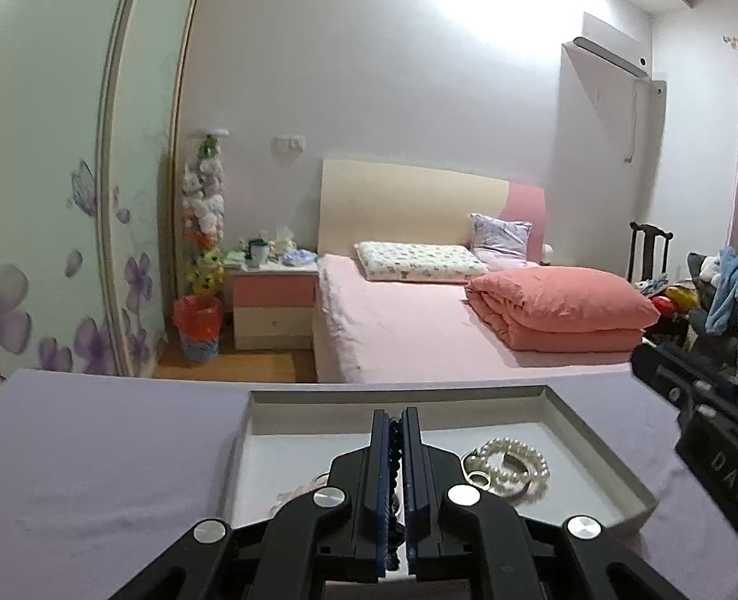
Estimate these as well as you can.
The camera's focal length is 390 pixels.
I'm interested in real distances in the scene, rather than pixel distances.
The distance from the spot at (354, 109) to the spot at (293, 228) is 2.6 ft.
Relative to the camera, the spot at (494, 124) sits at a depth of 7.2 ft.
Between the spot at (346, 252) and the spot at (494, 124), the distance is 4.1 ft.
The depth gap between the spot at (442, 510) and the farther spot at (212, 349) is 5.9 ft.
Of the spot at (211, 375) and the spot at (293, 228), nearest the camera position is the spot at (211, 375).
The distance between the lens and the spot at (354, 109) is 6.7 ft.
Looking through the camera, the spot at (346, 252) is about 7.3 ft away.
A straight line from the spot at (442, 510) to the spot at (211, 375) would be 6.2 ft long.
